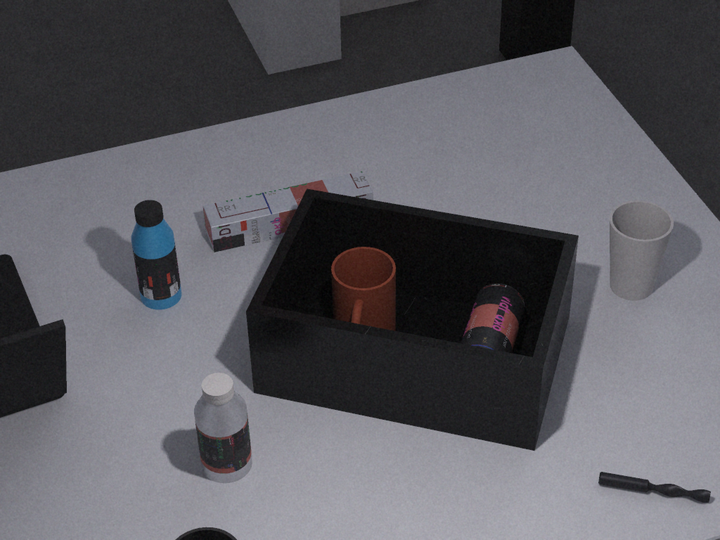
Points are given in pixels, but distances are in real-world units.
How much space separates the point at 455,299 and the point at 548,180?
0.823ft

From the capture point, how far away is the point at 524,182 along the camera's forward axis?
176.1cm

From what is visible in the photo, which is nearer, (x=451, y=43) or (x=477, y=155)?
(x=477, y=155)

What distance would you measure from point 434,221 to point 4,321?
0.486 meters

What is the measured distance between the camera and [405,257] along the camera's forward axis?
157.9 centimetres

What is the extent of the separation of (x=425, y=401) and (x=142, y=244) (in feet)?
1.166

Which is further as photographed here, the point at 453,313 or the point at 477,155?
the point at 477,155

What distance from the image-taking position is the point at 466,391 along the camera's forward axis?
4.641 feet

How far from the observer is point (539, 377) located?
1.373m

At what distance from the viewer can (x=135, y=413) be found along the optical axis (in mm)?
1491

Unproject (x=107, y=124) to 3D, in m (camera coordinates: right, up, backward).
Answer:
(-0.542, 0.313, -3.069)

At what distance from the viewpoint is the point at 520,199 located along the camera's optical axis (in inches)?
68.40

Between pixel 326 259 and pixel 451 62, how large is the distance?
1.684 metres

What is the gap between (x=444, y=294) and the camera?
1600mm

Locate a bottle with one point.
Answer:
(223,430)

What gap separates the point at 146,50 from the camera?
3.276 metres

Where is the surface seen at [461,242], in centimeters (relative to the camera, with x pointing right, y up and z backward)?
(10.9, 2.9, -154.1)

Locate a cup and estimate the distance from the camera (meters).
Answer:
(637, 247), 1.538 meters
